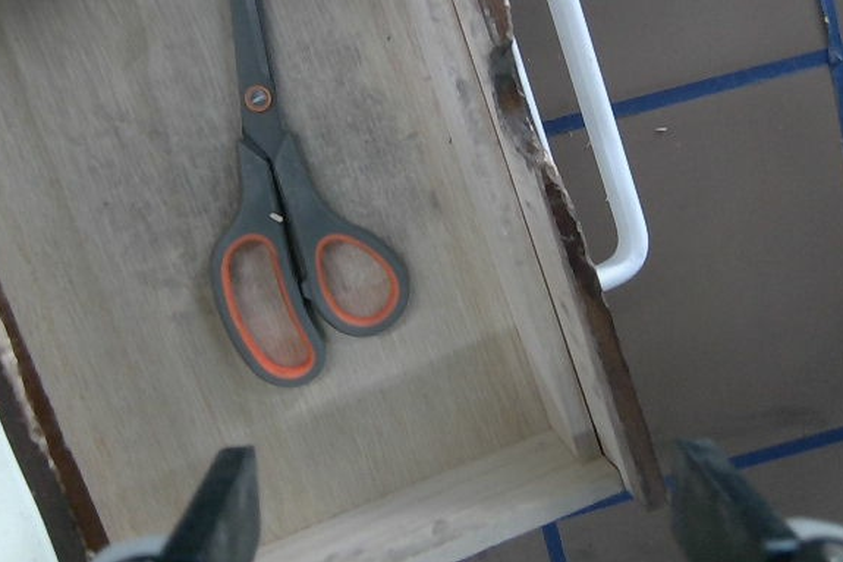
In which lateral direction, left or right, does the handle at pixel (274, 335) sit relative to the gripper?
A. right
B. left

B

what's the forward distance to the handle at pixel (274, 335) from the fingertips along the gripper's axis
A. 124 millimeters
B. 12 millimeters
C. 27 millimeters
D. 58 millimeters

A

